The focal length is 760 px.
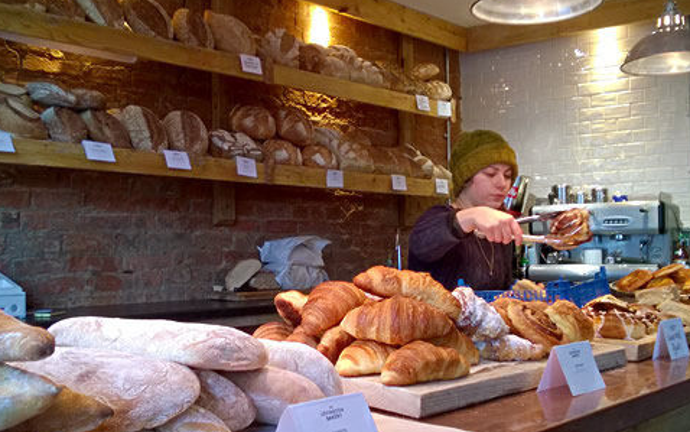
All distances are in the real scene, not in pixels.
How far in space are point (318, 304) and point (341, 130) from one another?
3.90 metres

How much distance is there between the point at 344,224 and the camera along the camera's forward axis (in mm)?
5242

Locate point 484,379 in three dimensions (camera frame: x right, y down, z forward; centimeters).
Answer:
(25, 30, 137)

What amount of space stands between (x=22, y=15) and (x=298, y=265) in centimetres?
197

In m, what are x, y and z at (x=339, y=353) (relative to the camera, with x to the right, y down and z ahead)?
(-0.01, 0.26, 1.41)

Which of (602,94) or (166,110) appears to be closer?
(166,110)

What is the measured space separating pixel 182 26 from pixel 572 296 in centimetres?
248

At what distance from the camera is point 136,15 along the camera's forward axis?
11.8 feet

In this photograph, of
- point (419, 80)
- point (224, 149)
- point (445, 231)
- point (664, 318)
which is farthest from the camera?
point (419, 80)

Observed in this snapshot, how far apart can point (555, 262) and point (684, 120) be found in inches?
54.2

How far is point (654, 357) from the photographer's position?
6.18 feet

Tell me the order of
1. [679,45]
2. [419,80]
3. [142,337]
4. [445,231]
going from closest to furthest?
1. [142,337]
2. [445,231]
3. [679,45]
4. [419,80]

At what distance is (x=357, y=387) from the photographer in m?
1.32

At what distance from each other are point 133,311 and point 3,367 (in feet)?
9.58

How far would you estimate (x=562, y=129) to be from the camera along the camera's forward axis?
19.7 feet

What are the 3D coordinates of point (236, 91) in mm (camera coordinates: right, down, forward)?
(-646, -735, 4506)

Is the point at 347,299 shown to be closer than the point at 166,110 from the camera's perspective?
Yes

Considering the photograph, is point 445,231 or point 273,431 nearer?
point 273,431

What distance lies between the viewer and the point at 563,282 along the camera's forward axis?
213 cm

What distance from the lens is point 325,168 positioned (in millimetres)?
4359

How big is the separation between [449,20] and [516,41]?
1.83 ft

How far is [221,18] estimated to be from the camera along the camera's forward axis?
13.2ft

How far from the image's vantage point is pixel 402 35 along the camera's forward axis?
5835 millimetres
